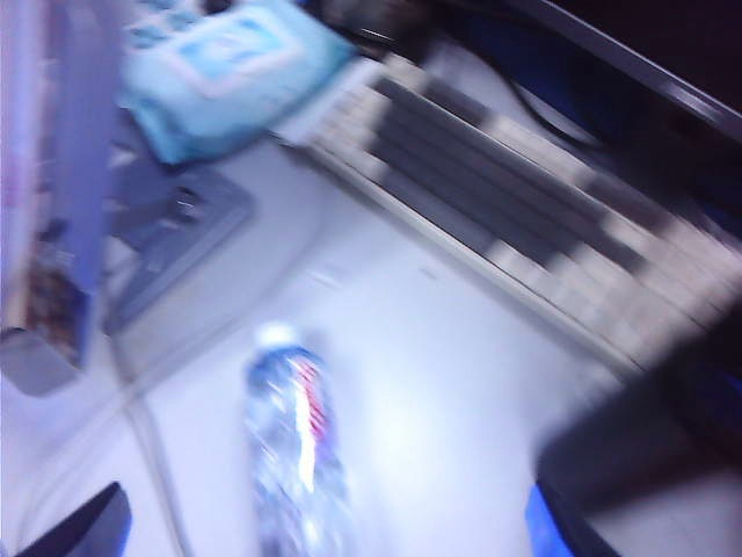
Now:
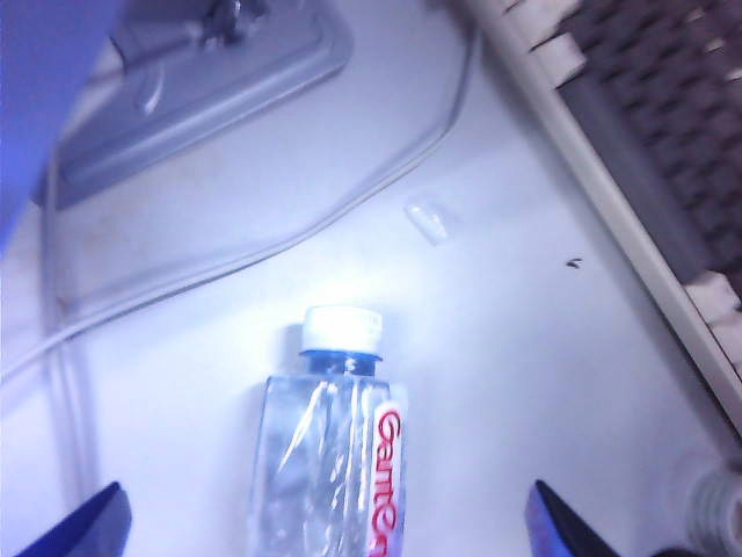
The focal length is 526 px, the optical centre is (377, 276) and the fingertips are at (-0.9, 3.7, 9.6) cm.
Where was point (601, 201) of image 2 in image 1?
[426, 233]
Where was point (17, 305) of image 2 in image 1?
[105, 386]
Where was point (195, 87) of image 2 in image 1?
[175, 250]
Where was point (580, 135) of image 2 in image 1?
[397, 201]
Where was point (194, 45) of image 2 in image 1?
[170, 231]
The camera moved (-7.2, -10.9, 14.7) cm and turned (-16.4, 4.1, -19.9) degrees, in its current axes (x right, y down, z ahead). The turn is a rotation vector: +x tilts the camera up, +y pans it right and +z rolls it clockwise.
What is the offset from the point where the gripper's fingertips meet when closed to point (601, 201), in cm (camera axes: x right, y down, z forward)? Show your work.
Same point in image 1: (426, 233)
Lens distortion: small
Corrected for the turn = (426, 233) rotated by (16.4, -4.1, 19.9) degrees = (430, 92)
Disparity in x = 430 - 601 = -171 px
Pixels from centre = 430 - 377 = 53 px
Depth = (focal length × move right - pixels from centre × move ahead) / disparity = (526 × (-7.2) - 53 × 14.7) / (-171) = (-3787.2 - 779.1) / (-171) = -4566.3 / (-171) = 26.7 cm
Right of the camera = (x - centre x) × depth / focal length = (601 - 377) × 26.7 / 526 = 11.4 cm
Down from the camera = (y - centre y) × depth / focal length = (201 - 276) × 26.7 / 526 = -3.8 cm
From the fingertips = (right, down, depth) - fingertips = (11.4, -3.8, 26.7) - (-0.9, 3.7, 9.6) = (12.3, -7.5, 17.1) cm
Between the fingers? no
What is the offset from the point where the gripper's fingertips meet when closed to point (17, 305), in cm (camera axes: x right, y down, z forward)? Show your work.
Same point in image 1: (105, 386)
Lens distortion: small
Corrected for the turn = (105, 386) rotated by (16.4, -4.1, 19.9) degrees = (58, 128)
Disparity in y = 128 - 305 = -177 px
Pixels from centre = 128 - 276 = -148 px
Depth = (focal length × move down - pixels from centre × move ahead) / disparity = (526 × (-10.9) - (-148) × 14.7) / (-177) = (-5733.4 - (-2175.6)) / (-177) = -3557.8 / (-177) = 20.1 cm
Right of the camera = (x - centre x) × depth / focal length = (17 - 377) × 20.1 / 526 = -13.8 cm
Down from the camera = (y - centre y) × depth / focal length = (305 - 276) × 20.1 / 526 = 1.1 cm
From the fingertips = (right, down, depth) - fingertips = (-13.8, 1.1, 20.1) - (-0.9, 3.7, 9.6) = (-12.9, -2.6, 10.5) cm
Between the fingers? no
